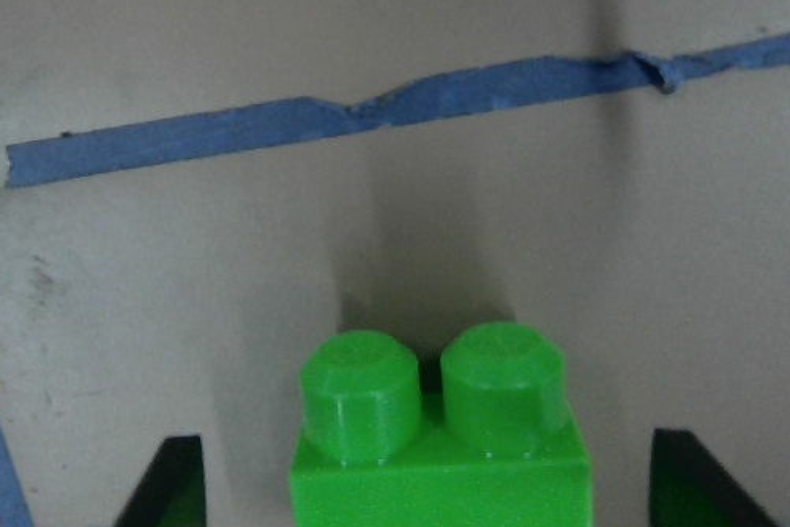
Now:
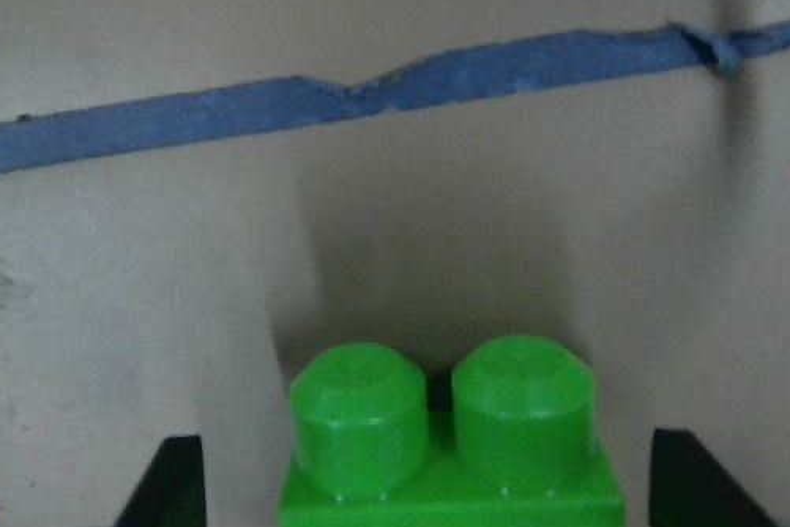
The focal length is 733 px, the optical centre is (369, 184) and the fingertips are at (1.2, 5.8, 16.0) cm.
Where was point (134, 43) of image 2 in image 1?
[163, 69]
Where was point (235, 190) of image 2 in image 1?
[251, 197]
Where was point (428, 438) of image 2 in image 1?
[421, 412]
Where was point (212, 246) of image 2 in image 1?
[229, 247]
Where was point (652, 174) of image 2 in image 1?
[612, 181]
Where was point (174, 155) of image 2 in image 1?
[197, 166]
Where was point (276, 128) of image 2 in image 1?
[286, 142]
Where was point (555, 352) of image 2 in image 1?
[530, 335]
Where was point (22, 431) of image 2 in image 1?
[56, 417]
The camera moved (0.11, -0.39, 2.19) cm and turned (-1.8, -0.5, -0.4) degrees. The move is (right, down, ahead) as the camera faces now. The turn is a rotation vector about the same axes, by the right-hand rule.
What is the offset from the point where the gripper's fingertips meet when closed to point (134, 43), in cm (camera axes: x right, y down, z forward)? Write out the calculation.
Match in image 1: (163, 69)
Lens distortion: small
Without the rotation = (163, 69) rotated by (1.8, 0.5, 0.4) degrees = (170, 44)
Parallax in x = 170 − 134 = 36 px
Pixels from centre = 170 − 369 = -199 px
Depth = (focal length × move right − pixels from centre × move ahead) ÷ parallax = (733 × 0.11 − (-199) × 2.19) ÷ 36 = (80.63 − (-435.81)) ÷ 36 = 516.44 ÷ 36 = 14.3 cm
Right of the camera = (x − centre x) × depth ÷ focal length = (134 − 369) × 14.3 ÷ 733 = -4.6 cm
Down from the camera = (y − centre y) × depth ÷ focal length = (43 − 184) × 14.3 ÷ 733 = -2.8 cm
From the fingertips = (right, down, depth) − fingertips = (-4.6, -2.8, 14.3) − (1.2, 5.8, 16.0) = (-5.8, -8.6, -1.7) cm
Between the fingers? no
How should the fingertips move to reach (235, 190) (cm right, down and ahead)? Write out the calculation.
Match in image 1: (251, 197)
Lens distortion: small
Without the rotation = (251, 197) rotated by (1.8, 0.5, 0.4) degrees = (258, 173)
Parallax in x = 258 − 235 = 23 px
Pixels from centre = 258 − 369 = -111 px
Depth = (focal length × move right − pixels from centre × move ahead) ÷ parallax = (733 × 0.11 − (-111) × 2.19) ÷ 23 = (80.63 − (-243.09)) ÷ 23 = 323.72 ÷ 23 = 14.1 cm
Right of the camera = (x − centre x) × depth ÷ focal length = (235 − 369) × 14.1 ÷ 733 = -2.6 cm
Down from the camera = (y − centre y) × depth ÷ focal length = (190 − 184) × 14.1 ÷ 733 = 0.1 cm
From the fingertips = (right, down, depth) − fingertips = (-2.6, 0.1, 14.1) − (1.2, 5.8, 16.0) = (-3.8, -5.7, -1.9) cm
Between the fingers? no
